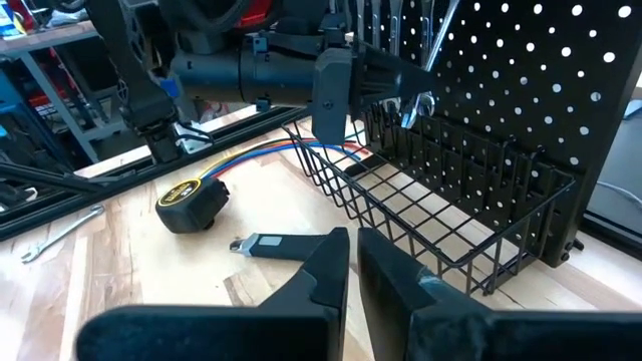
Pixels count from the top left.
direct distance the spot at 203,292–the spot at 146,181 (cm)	32.8
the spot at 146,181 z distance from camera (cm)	60.9
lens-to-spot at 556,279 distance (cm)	31.5
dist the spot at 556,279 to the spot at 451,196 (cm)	13.1
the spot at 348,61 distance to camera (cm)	18.8
